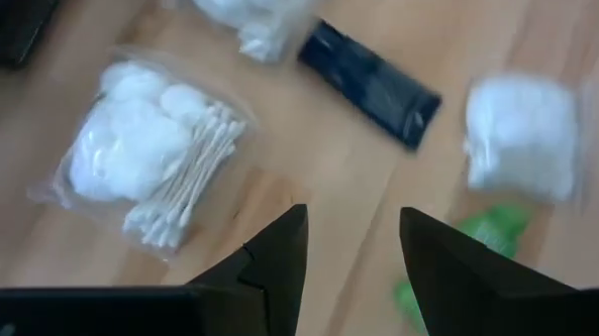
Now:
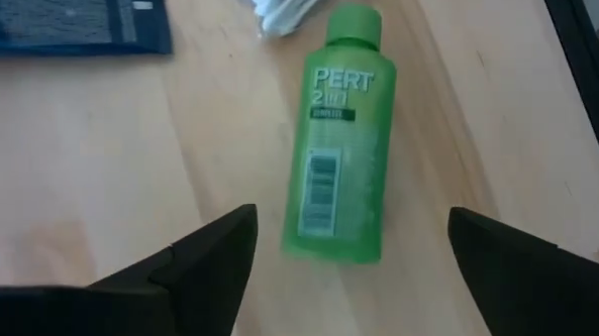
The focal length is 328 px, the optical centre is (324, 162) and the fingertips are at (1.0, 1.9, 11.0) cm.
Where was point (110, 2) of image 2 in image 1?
[407, 108]
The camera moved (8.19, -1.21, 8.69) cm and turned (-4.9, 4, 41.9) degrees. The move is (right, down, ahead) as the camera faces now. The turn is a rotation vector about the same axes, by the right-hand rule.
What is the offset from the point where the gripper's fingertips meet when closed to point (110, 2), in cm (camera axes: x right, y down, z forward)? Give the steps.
Match in image 1: (407, 108)
Lens distortion: small
Corrected for the turn = (407, 108) rotated by (4.9, -4, -41.9) degrees = (319, 47)
Shift in x = 319 - 110 = 209 px
Pixels from centre = 319 - 324 = -5 px
Depth = (focal length * move right - pixels from centre * move ahead) / shift = (328 * 8.19 - (-5) * 8.69) / 209 = (2686.32 - (-43.45)) / 209 = 2729.77 / 209 = 13.1 cm
Right of the camera ≈ -8.7 cm
Down from the camera ≈ -6.5 cm
From the fingertips = (right, down, depth) - fingertips = (-8.7, -6.5, 13.1) - (1.0, 1.9, 11.0) = (-9.7, -8.4, 2.1) cm
Would the fingertips close on that exact spot? no
